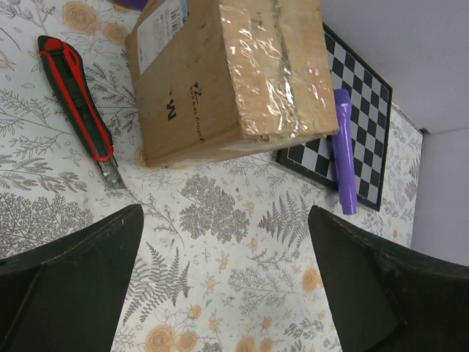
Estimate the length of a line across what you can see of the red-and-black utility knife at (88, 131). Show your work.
Physical size ≈ 17.3 cm
Opposite edges: (52, 37), (110, 186)
Apparent size = √((110 − 52)² + (186 − 37)²) = 160 px
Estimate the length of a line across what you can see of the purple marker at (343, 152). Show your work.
Physical size ≈ 22.9 cm
Opposite edges: (340, 89), (347, 214)
Apparent size = √((347 − 340)² + (214 − 89)²) = 125 px
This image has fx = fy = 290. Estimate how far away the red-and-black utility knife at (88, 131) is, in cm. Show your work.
Depth = focal length × physical size / apparent size = 290 × 17.3 / 160 = 31.4 cm
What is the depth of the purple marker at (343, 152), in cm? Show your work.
Depth = focal length × physical size / apparent size = 290 × 22.9 / 125 = 53.1 cm
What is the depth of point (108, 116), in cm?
34.9
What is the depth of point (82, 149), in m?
0.33
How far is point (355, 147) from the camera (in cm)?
59.7
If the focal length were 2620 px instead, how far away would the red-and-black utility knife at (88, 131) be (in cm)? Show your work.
Depth = focal length × physical size / apparent size = 2620 × 17.3 / 160 = 283.3 cm
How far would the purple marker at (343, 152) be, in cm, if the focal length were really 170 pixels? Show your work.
Depth = focal length × physical size / apparent size = 170 × 22.9 / 125 = 31.1 cm
